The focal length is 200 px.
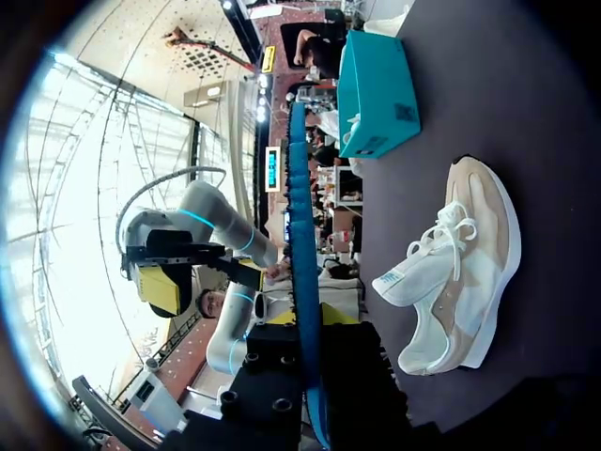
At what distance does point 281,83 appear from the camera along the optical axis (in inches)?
206.36

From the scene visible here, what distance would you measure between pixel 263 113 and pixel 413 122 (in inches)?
286.31

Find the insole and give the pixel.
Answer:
[301,234]

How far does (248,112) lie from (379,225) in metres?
7.227

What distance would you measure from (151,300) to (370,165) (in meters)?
0.838

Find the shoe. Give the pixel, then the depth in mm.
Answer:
[461, 272], 152 mm

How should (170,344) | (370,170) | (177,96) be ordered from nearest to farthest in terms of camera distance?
(370,170) < (170,344) < (177,96)

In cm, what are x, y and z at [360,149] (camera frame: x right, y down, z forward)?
(14.3, -25.3, 56.8)

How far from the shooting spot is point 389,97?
0.329m

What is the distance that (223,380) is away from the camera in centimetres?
210.5

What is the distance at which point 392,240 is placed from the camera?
1.847 ft

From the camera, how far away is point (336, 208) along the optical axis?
2.740 metres

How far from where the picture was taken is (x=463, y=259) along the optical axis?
0.154 meters

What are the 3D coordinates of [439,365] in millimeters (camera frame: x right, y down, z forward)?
(147, 156, 156)

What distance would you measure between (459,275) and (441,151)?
24.8 centimetres

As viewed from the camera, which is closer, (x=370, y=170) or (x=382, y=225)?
(x=382, y=225)

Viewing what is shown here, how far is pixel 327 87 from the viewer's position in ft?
13.773

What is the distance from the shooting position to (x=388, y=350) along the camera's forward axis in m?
0.522

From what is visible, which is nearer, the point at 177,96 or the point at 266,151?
the point at 177,96
